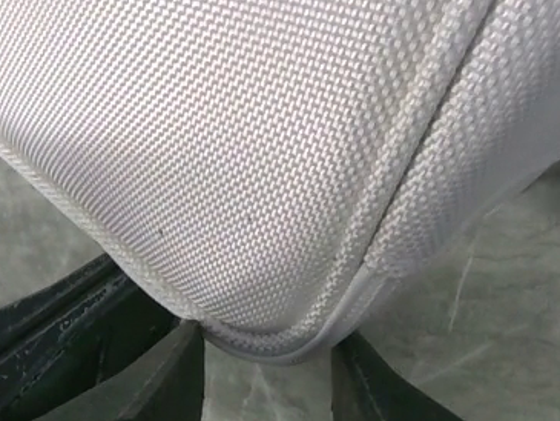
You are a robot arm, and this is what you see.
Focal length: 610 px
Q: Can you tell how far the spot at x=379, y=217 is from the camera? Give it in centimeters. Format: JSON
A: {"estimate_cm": 9.9}
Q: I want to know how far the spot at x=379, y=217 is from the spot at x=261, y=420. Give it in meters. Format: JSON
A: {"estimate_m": 0.238}
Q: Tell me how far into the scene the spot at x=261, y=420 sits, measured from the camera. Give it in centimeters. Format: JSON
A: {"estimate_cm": 30.9}
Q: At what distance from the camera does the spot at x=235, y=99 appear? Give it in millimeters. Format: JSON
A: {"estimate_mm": 102}
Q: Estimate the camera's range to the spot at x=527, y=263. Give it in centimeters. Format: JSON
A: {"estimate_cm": 17.8}
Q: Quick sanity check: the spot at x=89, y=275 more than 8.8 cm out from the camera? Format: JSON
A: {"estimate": true}
